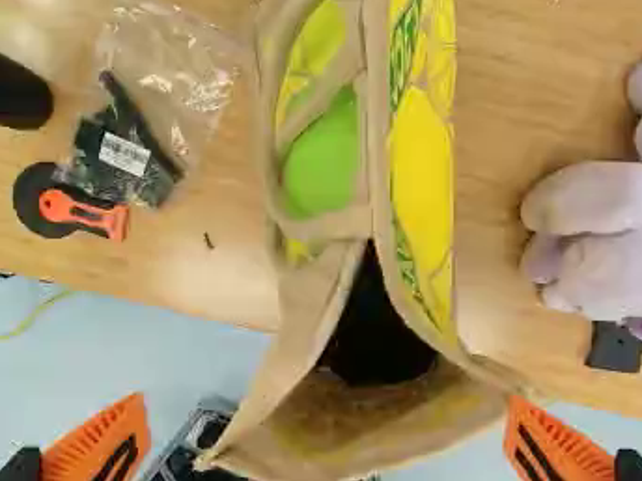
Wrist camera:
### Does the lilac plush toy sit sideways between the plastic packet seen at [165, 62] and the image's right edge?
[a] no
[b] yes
b

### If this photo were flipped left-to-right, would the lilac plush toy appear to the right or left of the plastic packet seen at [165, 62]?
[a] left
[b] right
a

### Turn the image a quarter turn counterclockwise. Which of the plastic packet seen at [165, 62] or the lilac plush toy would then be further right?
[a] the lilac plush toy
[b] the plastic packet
a

